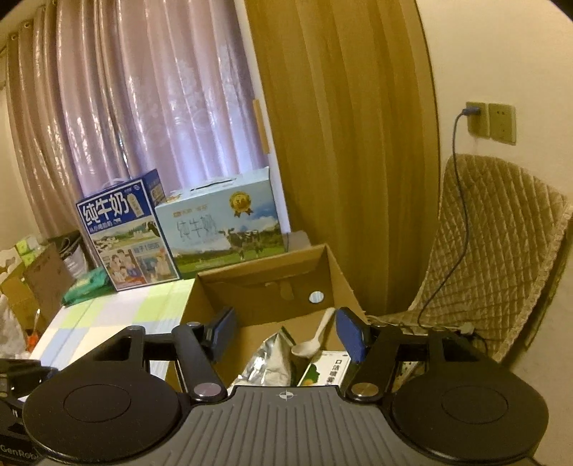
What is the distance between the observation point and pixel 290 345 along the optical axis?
1.133 feet

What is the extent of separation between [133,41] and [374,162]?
59.82 inches

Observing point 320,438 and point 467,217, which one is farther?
point 467,217

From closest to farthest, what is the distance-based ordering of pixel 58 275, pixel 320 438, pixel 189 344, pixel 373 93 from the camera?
pixel 320 438 < pixel 189 344 < pixel 373 93 < pixel 58 275

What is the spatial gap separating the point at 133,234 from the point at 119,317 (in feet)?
0.677

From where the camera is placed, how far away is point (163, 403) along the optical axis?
0.159 ft

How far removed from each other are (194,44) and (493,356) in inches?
71.53

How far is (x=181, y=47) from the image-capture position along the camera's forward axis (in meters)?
1.110

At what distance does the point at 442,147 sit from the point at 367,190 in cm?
28.9

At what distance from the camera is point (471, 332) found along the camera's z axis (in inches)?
21.94

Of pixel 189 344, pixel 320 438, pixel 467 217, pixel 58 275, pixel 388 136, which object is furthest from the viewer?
pixel 58 275

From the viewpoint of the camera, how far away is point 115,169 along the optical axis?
4.407 feet

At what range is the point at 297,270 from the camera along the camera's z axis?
1.366 feet

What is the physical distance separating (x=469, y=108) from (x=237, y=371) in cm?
75.3

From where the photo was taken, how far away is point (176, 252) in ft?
2.014

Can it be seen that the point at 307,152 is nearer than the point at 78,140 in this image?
Yes

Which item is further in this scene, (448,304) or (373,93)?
(448,304)

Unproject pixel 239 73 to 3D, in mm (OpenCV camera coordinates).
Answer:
(-239, -929, 1200)

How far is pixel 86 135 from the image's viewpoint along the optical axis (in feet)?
3.989

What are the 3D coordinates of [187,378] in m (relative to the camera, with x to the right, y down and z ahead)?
(-0.025, 0.034, 0.061)

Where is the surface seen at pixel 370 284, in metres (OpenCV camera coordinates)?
(0.296, 0.127, 0.889)

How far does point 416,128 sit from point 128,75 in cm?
151.1

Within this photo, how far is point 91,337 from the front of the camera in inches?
19.45
